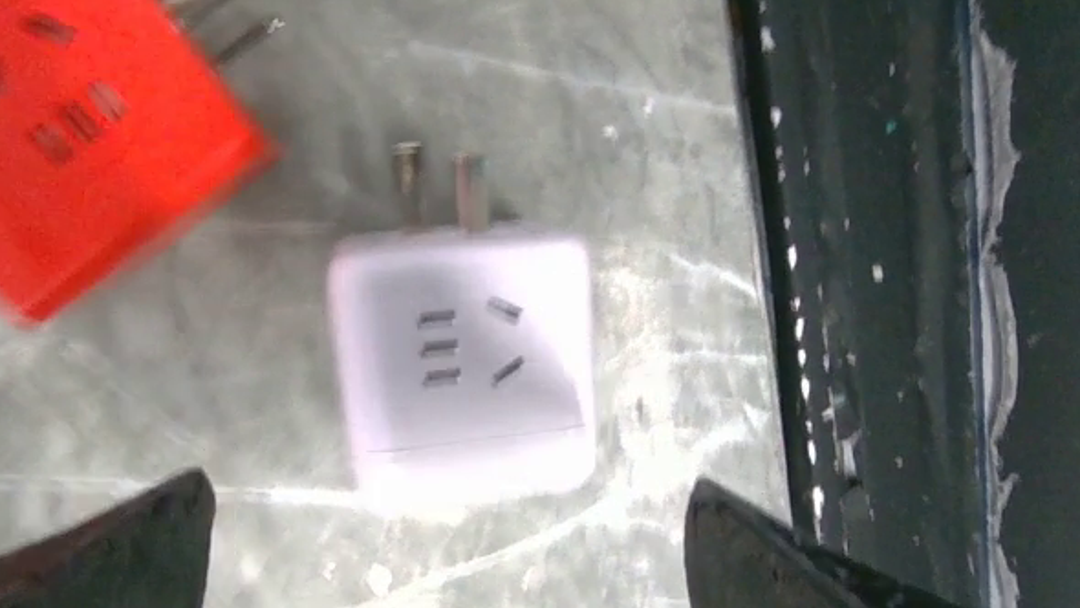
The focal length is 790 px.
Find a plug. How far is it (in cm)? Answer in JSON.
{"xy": [458, 301], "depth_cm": 16.6}
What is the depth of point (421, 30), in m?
0.202
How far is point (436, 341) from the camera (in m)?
0.167
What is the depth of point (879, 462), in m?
0.262
